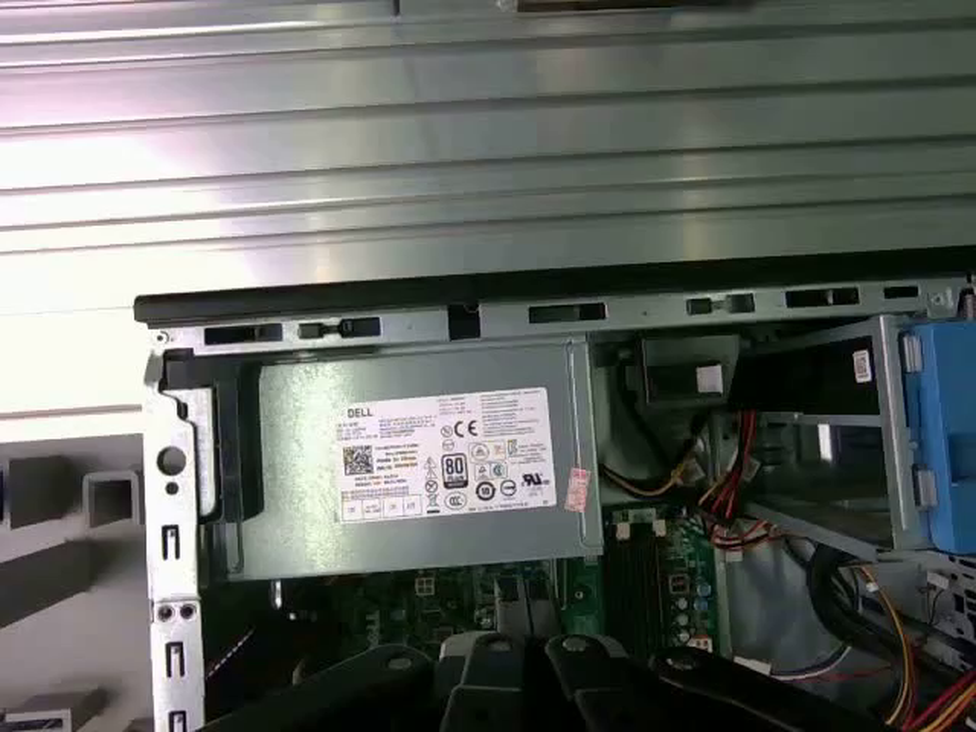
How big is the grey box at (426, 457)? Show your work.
Physical span ≈ 11.8 cm
Edges: (262, 469), (594, 445)
Span in the image = √((594 − 262)² + (469 − 445)²) = 333 px
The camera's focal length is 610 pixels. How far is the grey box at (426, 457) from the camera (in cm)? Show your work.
Distance = focal length × physical span ÷ span in the image = 610 × 11.8 ÷ 333 = 21.6 cm
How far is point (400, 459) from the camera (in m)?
0.215
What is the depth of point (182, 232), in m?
0.376
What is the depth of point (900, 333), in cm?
21.9
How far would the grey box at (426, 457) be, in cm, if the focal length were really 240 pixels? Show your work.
Distance = focal length × physical span ÷ span in the image = 240 × 11.8 ÷ 333 = 8.5 cm
